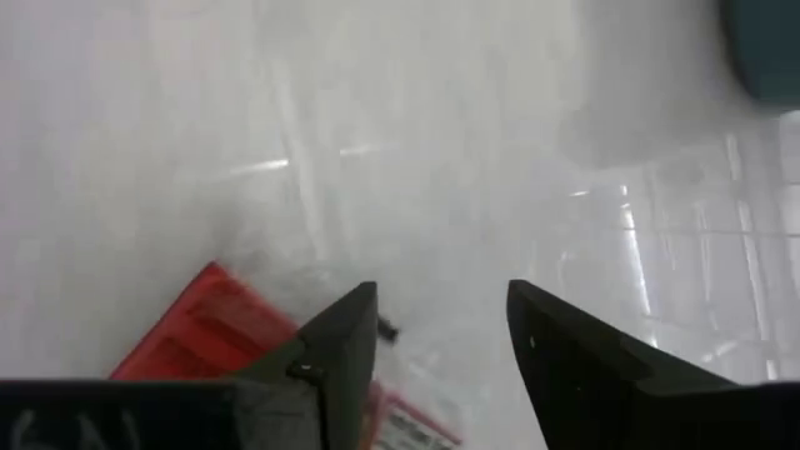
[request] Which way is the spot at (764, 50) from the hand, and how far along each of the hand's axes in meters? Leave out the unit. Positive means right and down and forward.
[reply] +0.178, -0.068, +0.133
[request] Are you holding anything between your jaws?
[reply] No, the jaws are open with nothing gripped between them.
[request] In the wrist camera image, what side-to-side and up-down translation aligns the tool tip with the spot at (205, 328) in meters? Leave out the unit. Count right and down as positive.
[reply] -0.065, +0.010
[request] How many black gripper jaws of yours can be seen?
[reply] Two
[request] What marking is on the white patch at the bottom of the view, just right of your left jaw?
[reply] It has dark printed marks that look like a barcode or label.
